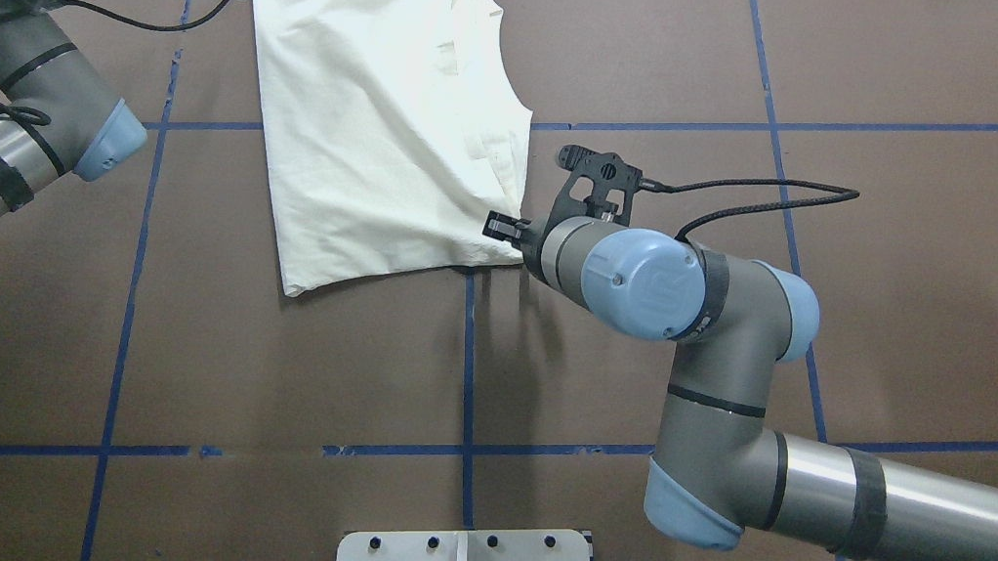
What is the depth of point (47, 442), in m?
0.751
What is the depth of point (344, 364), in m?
0.789
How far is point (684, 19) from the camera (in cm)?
96.8
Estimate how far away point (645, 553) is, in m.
0.719
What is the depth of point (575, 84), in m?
0.927
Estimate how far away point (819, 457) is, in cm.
50.6
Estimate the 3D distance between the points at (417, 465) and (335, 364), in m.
0.147
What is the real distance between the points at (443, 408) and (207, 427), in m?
0.264
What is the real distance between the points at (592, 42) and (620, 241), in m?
0.519
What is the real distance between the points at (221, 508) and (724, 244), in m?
0.650
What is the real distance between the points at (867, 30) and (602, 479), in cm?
71.1
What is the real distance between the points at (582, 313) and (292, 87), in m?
0.473
